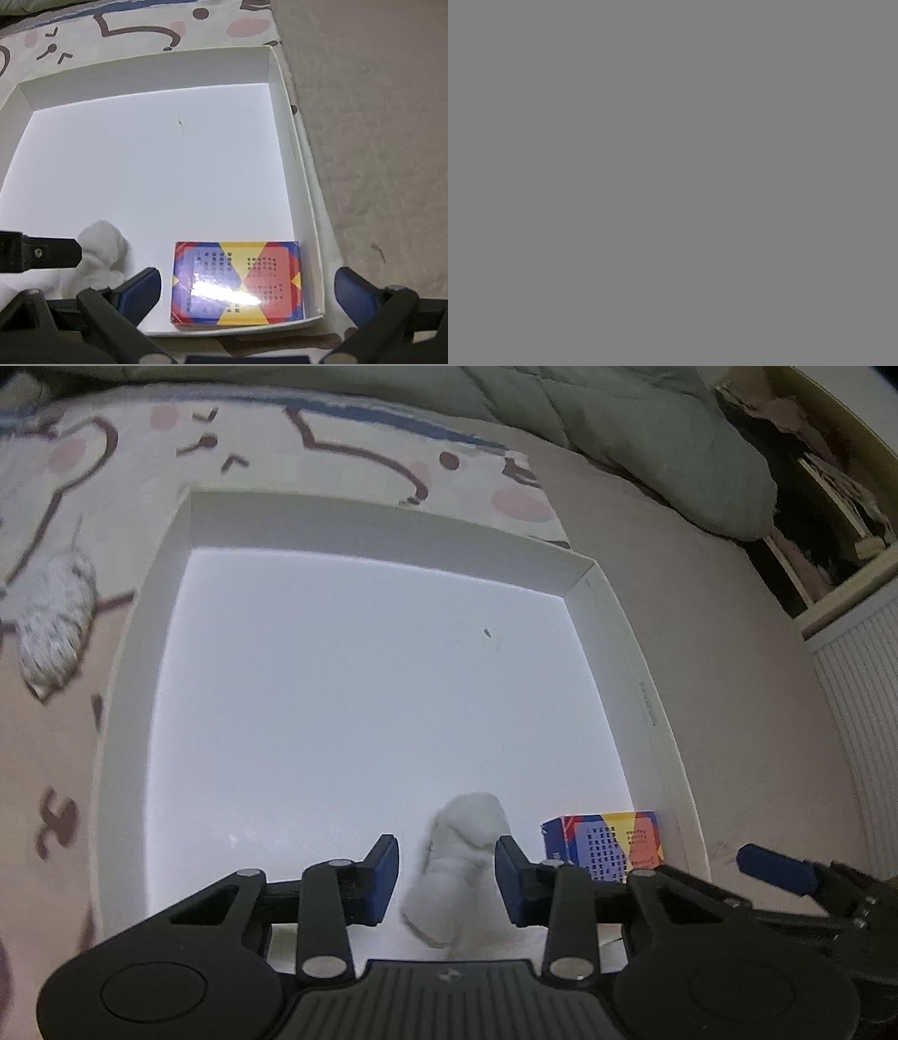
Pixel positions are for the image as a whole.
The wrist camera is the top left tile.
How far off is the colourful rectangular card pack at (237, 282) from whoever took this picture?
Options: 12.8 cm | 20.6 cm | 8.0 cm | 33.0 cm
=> 20.6 cm
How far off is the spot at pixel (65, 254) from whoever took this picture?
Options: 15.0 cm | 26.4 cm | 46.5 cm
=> 15.0 cm
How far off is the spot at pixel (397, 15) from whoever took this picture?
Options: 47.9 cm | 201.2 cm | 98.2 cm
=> 47.9 cm
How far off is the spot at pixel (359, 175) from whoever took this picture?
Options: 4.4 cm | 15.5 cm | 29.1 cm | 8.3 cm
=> 29.1 cm
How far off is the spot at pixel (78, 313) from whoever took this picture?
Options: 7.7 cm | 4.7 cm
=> 7.7 cm
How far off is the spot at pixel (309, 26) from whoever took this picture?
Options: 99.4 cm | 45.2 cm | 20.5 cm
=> 45.2 cm
